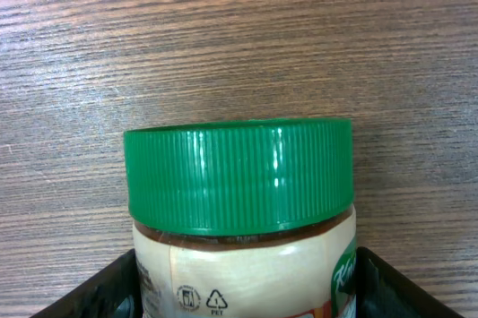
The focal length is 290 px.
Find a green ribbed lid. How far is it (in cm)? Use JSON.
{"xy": [248, 177], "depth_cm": 6.2}
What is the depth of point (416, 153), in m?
0.12
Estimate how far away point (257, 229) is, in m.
0.06
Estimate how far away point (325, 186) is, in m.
0.07
